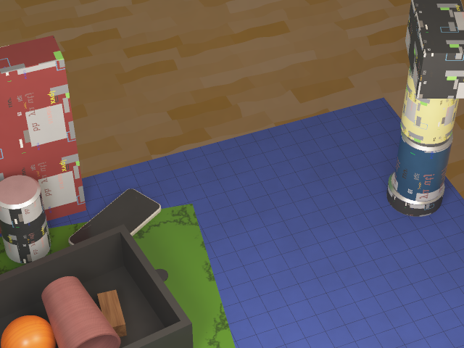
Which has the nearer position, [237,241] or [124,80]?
[237,241]

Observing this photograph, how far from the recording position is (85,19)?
10.643 ft

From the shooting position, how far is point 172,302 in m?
1.311

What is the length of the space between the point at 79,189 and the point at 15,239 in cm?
13.2

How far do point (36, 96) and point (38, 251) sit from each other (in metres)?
0.234

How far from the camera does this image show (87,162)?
276.5cm

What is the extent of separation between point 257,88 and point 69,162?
62.53 inches

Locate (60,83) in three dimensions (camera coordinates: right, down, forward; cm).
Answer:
(-23.1, -12.1, 135.5)

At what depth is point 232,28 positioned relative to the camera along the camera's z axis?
3207mm

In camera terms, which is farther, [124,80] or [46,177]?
[124,80]

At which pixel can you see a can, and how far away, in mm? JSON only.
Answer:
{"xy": [421, 168], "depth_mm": 1446}

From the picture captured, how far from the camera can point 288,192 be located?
61.48 inches

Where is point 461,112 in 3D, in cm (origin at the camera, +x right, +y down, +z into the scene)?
(66.3, -17.7, 291.3)

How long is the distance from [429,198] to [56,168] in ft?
1.797

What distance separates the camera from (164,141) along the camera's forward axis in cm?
282.5

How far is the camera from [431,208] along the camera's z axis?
1.512 metres

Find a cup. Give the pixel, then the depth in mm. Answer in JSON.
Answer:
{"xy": [77, 316], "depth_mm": 1278}

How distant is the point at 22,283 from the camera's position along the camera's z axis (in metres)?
1.363

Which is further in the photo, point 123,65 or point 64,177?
point 123,65
